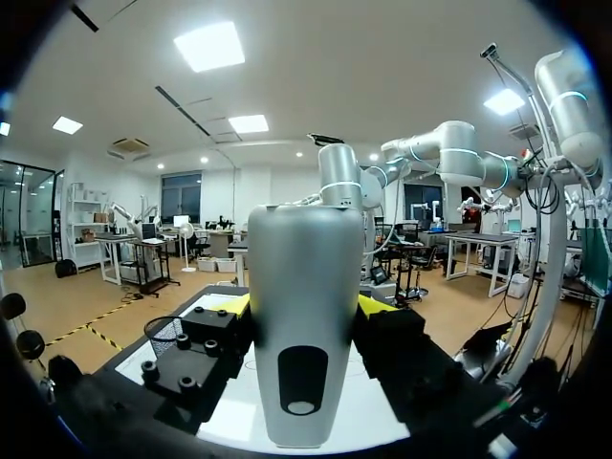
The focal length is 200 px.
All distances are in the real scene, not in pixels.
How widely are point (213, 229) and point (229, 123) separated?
8.357 ft

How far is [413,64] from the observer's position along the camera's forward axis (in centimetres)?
139.5

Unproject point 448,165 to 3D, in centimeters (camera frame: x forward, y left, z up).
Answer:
(43.2, -38.8, 15.5)

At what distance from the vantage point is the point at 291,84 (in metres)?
2.009

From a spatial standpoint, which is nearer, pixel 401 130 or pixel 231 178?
pixel 401 130

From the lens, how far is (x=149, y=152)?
3366mm

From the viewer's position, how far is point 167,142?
10.160 feet

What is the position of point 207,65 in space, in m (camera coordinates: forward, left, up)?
(1.388, 0.993, 1.589)

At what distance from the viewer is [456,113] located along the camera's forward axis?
6.950 feet

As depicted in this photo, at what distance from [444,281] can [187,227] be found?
4.869 metres

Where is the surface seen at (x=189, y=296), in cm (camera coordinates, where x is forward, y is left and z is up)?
(227.7, 156.2, -99.8)

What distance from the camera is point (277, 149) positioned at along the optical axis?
4145 mm

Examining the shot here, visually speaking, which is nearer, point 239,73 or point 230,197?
point 239,73

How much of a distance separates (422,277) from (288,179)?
3928 mm

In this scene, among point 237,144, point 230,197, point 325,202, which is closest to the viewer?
point 325,202

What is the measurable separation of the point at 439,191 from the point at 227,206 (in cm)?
617.7

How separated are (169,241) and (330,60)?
3064mm

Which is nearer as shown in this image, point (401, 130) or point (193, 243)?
point (401, 130)

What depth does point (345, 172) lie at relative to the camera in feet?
1.498

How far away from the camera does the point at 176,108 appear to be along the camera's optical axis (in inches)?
81.61

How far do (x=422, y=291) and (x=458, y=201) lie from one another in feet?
13.856

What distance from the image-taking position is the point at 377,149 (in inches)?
165.44

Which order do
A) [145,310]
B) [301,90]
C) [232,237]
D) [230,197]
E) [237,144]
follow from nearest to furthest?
[145,310] → [301,90] → [237,144] → [232,237] → [230,197]
